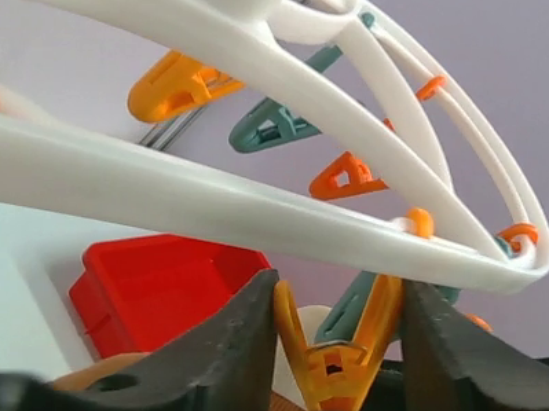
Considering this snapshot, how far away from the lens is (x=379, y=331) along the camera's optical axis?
5.06 inches

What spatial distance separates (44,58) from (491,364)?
65.8 centimetres

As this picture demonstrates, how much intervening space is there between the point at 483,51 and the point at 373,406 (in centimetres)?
62.5

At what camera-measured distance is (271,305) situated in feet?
0.416

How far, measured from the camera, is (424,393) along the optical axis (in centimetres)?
9.5

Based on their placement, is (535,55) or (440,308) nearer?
(440,308)

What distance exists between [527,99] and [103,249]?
54.0 cm

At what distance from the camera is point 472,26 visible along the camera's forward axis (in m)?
0.672

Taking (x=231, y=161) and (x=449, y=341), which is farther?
(x=231, y=161)

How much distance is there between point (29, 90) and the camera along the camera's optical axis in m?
0.664

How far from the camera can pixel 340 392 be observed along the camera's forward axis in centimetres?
13.6

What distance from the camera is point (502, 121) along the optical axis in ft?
2.179

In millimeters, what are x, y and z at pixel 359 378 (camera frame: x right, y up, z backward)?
(22, -44, -133)

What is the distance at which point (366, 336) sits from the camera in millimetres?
130

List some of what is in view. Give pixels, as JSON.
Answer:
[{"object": "hanger", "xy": [175, 190]}]

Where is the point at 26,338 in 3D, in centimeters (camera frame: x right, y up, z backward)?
(-24.9, -13.6, -57.2)

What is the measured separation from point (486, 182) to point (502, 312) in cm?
17.9

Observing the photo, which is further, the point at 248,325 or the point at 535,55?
the point at 535,55
